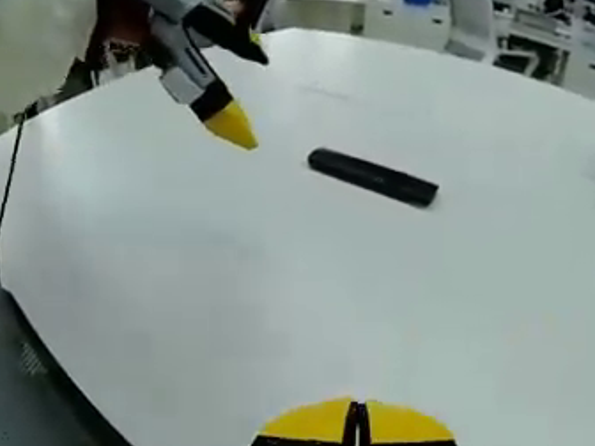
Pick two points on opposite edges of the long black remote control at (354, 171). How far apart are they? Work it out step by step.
Real size ≈ 15.4 cm
Edges: (309, 156), (435, 198)
Apparent size = √((435 - 309)² + (198 - 156)²) = 133 px
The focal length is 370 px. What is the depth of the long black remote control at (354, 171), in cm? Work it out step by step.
Depth = focal length × real size / apparent size = 370 × 15.4 / 133 = 42.8 cm
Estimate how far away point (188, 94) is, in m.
0.247
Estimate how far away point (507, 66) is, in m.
1.895
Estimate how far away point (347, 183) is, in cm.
41.1
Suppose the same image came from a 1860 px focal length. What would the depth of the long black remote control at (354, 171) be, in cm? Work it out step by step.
Depth = focal length × real size / apparent size = 1860 × 15.4 / 133 = 215.4 cm
